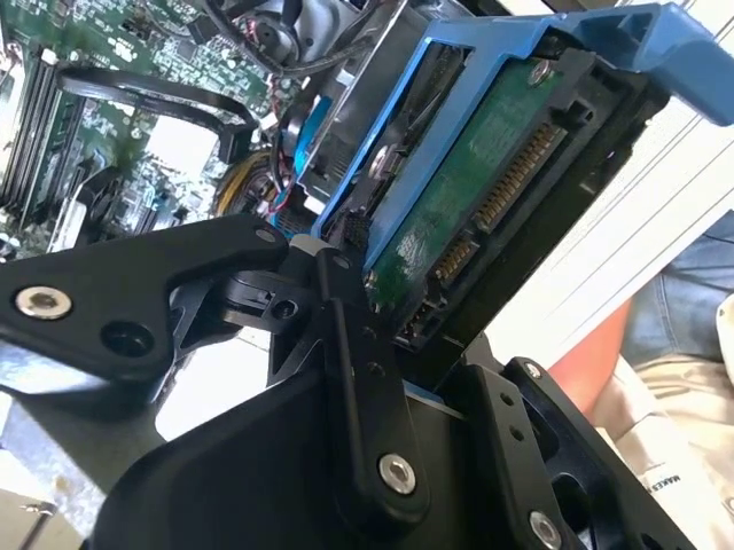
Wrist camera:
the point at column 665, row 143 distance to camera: 386mm
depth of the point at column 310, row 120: 263mm
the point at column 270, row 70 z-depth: 217mm
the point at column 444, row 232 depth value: 106mm
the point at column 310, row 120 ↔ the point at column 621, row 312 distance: 520mm
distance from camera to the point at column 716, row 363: 654mm
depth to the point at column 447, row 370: 111mm
